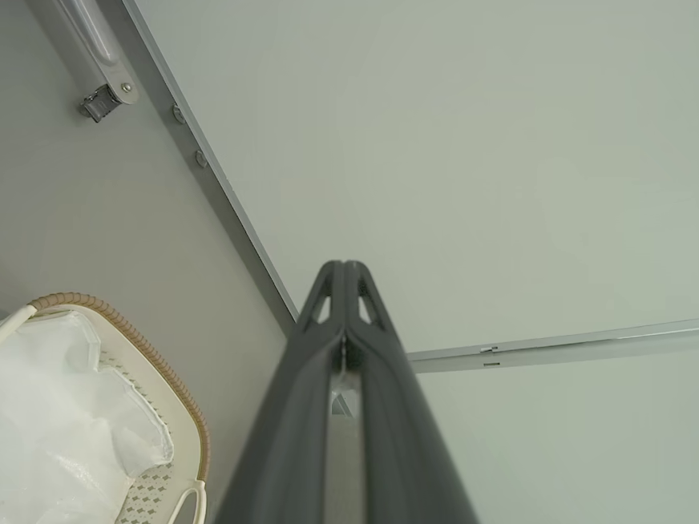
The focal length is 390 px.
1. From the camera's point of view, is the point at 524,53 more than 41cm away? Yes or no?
Yes
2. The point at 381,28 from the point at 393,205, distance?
28.0cm
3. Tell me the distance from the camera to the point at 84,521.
39.0cm
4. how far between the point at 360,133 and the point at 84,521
65.3cm
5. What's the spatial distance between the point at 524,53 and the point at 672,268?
46.6cm
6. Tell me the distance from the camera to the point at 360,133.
66.6cm
